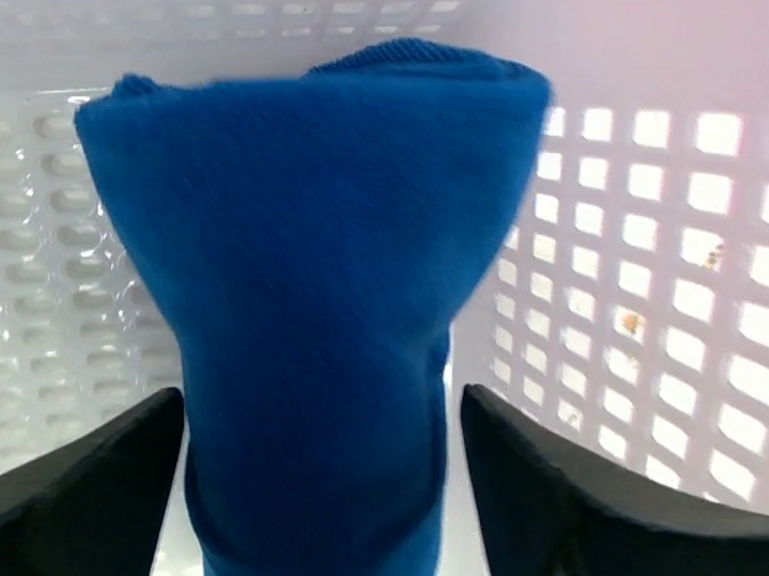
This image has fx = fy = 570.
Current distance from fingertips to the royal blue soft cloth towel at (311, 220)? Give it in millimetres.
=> 69
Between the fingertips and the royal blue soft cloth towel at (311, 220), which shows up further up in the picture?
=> the royal blue soft cloth towel at (311, 220)
